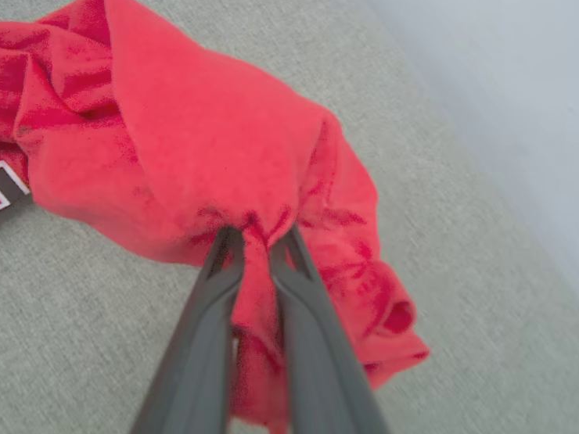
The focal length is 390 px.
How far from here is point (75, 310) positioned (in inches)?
6.83

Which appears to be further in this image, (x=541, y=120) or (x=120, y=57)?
(x=541, y=120)

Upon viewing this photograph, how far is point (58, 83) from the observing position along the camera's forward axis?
0.434ft

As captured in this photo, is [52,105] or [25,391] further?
[25,391]

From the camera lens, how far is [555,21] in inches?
14.34

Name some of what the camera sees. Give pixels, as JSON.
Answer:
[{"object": "garment", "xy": [192, 140]}]

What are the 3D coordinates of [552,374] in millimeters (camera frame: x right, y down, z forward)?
(181, 109, 284)

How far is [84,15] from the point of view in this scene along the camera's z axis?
0.427 feet

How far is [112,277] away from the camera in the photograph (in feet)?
0.60

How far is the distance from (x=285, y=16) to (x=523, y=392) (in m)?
0.30

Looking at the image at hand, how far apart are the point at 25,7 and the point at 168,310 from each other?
7.21 inches

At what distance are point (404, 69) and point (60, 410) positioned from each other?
311mm

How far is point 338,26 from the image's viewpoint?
28.2cm

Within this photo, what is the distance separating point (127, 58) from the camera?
110 mm

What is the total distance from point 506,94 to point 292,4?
28.9 centimetres

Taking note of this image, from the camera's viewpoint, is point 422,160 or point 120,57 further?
point 422,160

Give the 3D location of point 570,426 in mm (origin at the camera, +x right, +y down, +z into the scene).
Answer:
(192, 144, 281)

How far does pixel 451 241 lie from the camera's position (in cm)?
27.1
